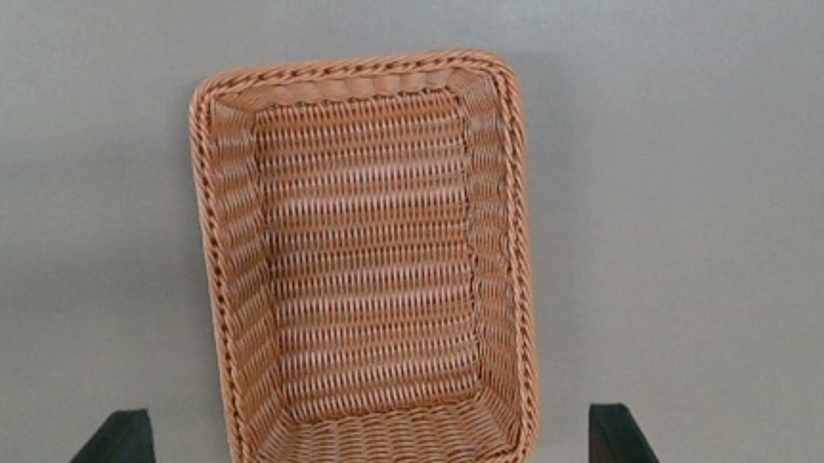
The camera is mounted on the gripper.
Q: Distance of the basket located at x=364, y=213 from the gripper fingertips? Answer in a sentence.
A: That's about 440 millimetres.
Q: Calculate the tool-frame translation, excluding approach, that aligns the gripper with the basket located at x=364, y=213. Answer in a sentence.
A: The gripper should go 32 millimetres left and 42 millimetres down.
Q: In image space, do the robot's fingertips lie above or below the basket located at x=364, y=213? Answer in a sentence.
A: The robot's fingertips appear below the basket located at x=364, y=213 in the picture.
